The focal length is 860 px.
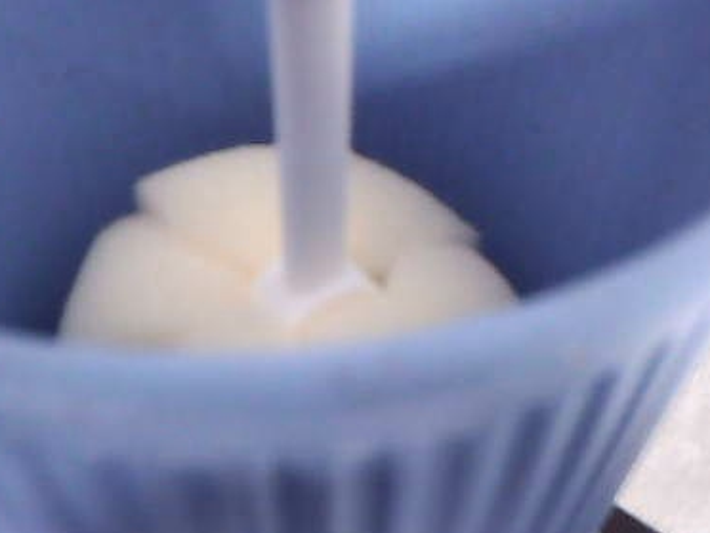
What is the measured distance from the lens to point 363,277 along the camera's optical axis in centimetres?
9.8

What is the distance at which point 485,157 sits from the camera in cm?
11.5

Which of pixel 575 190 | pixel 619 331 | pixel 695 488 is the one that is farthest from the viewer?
pixel 695 488

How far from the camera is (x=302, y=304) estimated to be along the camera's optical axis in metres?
0.094

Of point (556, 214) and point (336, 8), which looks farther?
point (556, 214)

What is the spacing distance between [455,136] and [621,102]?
0.082ft

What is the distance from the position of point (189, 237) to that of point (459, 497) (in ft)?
0.169

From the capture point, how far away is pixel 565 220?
0.347 feet

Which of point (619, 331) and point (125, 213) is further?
point (125, 213)

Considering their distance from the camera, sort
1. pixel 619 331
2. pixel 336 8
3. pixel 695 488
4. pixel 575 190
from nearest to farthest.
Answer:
pixel 619 331
pixel 336 8
pixel 575 190
pixel 695 488

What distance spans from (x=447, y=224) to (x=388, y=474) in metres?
0.059

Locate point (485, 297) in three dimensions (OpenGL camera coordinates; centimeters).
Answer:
(1.5, -0.4, -10.1)

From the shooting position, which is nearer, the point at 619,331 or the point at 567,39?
the point at 619,331

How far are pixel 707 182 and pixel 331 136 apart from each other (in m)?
0.036

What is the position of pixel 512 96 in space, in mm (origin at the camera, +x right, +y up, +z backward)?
(19, 21, -109)

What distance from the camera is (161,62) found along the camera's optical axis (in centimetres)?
11.1

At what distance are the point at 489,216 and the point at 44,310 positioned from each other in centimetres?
6.0

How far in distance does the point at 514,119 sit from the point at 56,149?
0.057 metres

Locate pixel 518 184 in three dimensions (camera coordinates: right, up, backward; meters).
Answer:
(0.021, 0.010, -0.112)

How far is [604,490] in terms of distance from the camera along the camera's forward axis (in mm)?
72

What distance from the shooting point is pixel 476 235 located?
4.49 inches

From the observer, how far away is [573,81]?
0.102 meters

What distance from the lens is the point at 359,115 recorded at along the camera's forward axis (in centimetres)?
12.1
